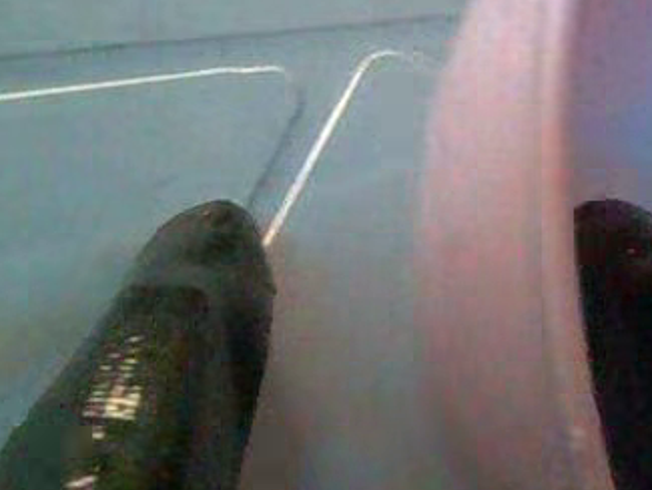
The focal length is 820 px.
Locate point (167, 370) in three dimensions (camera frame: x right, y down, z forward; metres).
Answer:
(-0.013, 0.010, 0.068)

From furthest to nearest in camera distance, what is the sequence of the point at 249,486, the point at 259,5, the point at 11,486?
1. the point at 259,5
2. the point at 249,486
3. the point at 11,486

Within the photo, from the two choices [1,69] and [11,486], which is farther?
[1,69]

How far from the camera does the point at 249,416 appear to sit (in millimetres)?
91

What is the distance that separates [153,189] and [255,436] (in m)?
0.033

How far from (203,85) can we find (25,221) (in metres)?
0.032

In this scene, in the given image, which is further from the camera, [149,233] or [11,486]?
[149,233]

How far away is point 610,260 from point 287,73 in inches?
2.51

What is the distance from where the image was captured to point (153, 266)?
86 mm

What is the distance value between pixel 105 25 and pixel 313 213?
4.0cm

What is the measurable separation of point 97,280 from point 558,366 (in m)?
0.059

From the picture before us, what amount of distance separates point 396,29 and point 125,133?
58 millimetres

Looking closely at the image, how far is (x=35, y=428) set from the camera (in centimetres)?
6.6

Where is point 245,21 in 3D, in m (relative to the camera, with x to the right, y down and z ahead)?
(-0.012, -0.033, 0.118)

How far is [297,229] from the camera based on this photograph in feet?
0.392

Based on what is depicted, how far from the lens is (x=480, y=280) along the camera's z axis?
73mm

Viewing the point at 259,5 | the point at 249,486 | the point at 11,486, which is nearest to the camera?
the point at 11,486

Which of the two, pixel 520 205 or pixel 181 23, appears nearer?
pixel 520 205

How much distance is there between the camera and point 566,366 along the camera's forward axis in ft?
0.212

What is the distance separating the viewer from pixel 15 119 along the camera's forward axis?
0.315 feet

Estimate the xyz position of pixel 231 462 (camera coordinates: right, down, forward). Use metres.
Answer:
(-0.009, 0.021, 0.082)

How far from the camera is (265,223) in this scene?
117 mm

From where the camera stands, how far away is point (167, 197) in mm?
105
